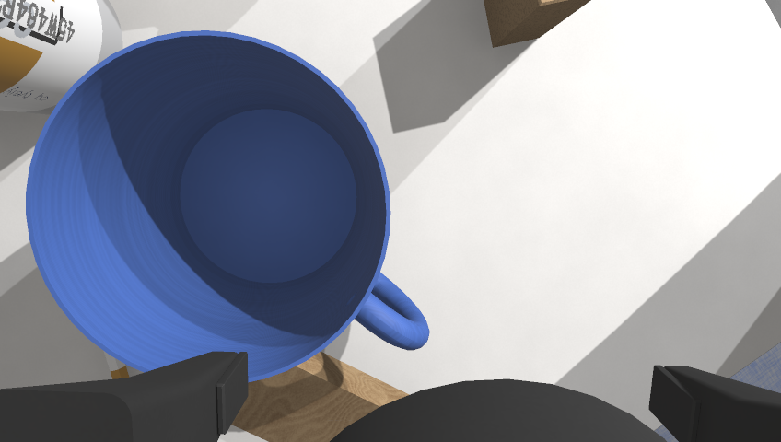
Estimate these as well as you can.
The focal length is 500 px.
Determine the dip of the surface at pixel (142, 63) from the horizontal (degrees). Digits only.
89

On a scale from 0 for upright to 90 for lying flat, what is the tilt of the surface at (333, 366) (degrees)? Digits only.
0

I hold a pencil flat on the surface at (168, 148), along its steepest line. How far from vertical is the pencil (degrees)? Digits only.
8

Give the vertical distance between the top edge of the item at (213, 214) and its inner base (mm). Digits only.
93

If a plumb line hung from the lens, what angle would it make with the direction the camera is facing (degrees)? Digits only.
7

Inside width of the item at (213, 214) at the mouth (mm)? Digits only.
97

